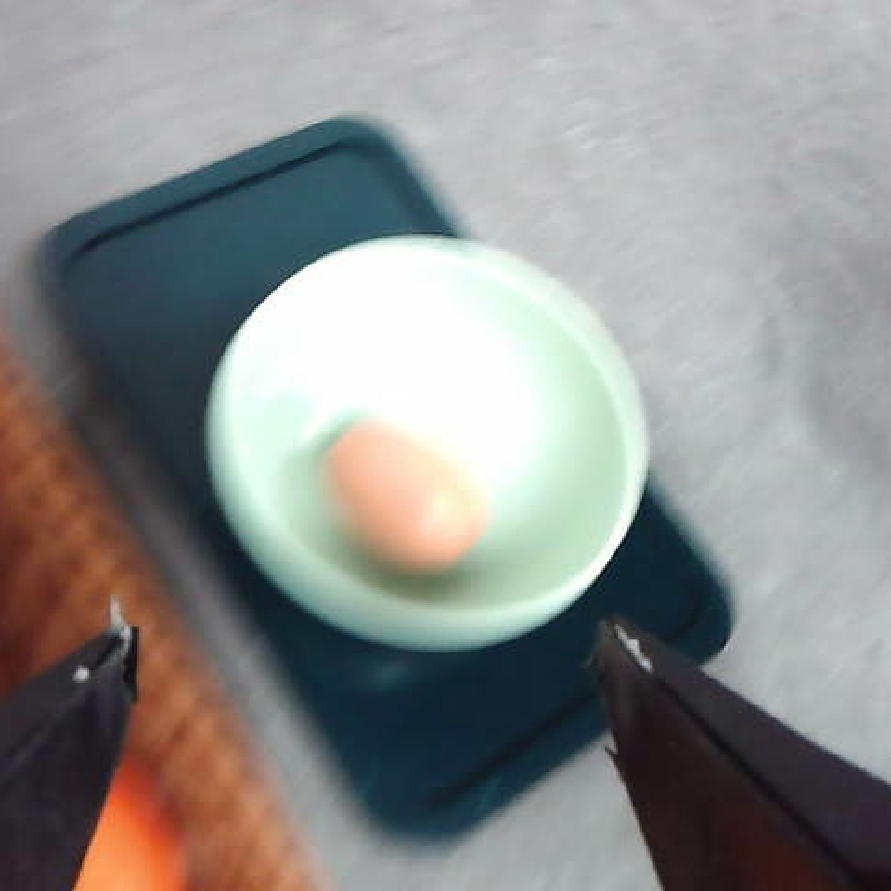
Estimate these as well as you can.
Input: From this photo, how wide is the egg at [409, 502] in centimeters?
Output: Around 6.4 cm
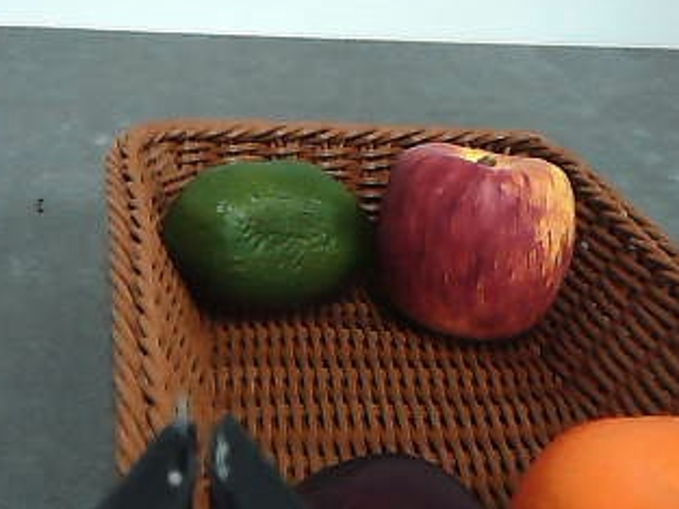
Input: From this photo, how wide is the red apple at [473, 232] in centimeters?
Output: Around 6.8 cm
